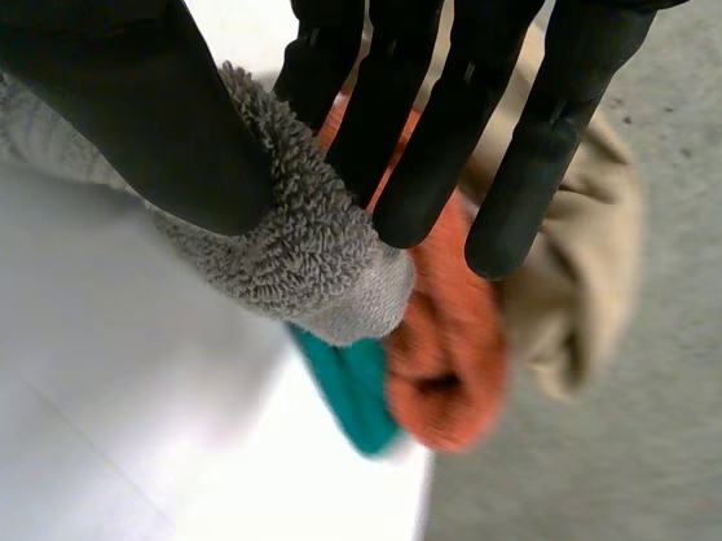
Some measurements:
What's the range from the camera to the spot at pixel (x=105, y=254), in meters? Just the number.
0.180
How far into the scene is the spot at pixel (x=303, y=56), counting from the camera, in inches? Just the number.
4.9
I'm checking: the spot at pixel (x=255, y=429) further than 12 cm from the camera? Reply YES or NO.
YES.
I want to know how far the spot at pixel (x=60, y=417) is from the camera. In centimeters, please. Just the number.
15.3
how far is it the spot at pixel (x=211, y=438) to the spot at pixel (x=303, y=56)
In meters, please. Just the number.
0.144
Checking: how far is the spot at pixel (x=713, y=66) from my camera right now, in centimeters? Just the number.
52.7
